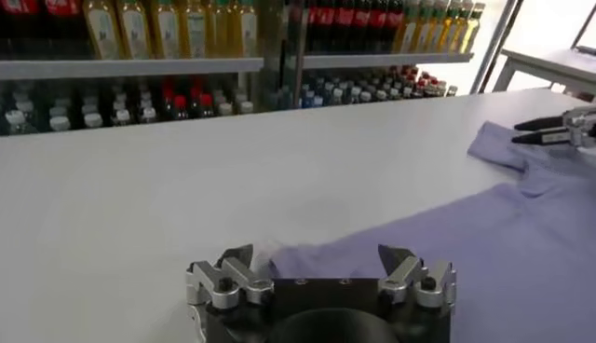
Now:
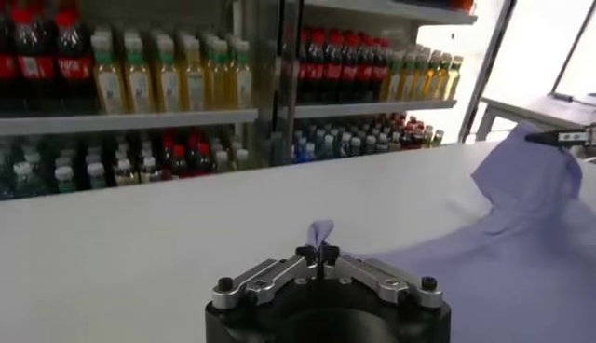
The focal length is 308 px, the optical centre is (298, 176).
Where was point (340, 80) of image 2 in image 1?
[352, 27]
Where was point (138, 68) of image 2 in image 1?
[132, 6]
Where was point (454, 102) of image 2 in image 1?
[471, 55]
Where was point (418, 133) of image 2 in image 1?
[430, 89]
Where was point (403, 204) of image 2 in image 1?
[429, 151]
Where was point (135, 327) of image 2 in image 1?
[144, 269]
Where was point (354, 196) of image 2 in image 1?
[375, 141]
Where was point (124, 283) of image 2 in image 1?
[129, 224]
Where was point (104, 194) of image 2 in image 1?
[102, 133]
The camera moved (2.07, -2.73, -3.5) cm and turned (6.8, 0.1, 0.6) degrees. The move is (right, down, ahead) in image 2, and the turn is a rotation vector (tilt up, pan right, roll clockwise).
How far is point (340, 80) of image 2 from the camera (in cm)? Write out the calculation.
Same point in image 1: (352, 27)
Lens distortion: small
Corrected for the turn = (352, 27) rotated by (-6.8, -0.1, -0.6) degrees = (348, 69)
Shift in y = 69 - 80 = -11 px
Pixels from centre = 69 - 176 = -107 px
Depth = (focal length * move down - pixels from centre * move ahead) / shift = (308 * (-2.73) - (-107) * (-3.5)) / (-11) = (-840.84 - 374.5) / (-11) = -1215.34 / (-11) = 110.5 cm
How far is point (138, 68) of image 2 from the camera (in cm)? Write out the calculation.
Same point in image 1: (132, 6)
Lens distortion: small
Corrected for the turn = (132, 6) rotated by (-6.8, -0.1, -0.6) degrees = (139, 52)
Shift in y = 52 - 68 = -16 px
Pixels from centre = 52 - 176 = -124 px
Depth = (focal length * move down - pixels from centre * move ahead) / shift = (308 * (-2.73) - (-124) * (-3.5)) / (-16) = (-840.84 - 434) / (-16) = -1274.84 / (-16) = 79.7 cm
